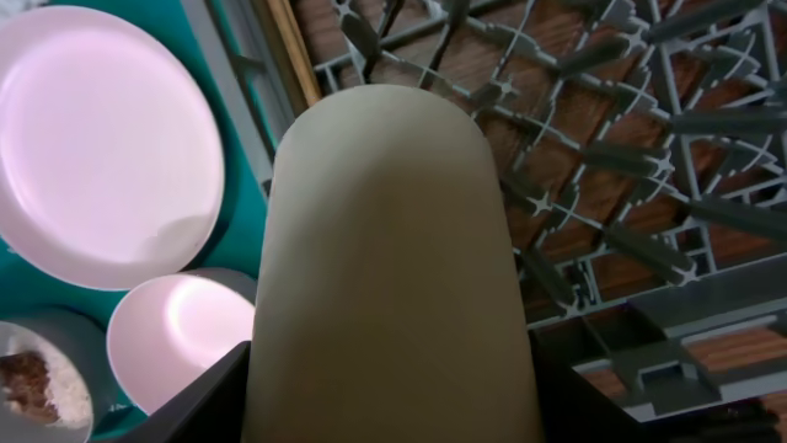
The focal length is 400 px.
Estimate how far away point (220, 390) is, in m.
0.07
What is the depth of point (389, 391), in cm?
6.2
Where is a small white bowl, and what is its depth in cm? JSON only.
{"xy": [181, 320], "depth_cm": 30.2}
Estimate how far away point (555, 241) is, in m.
0.26
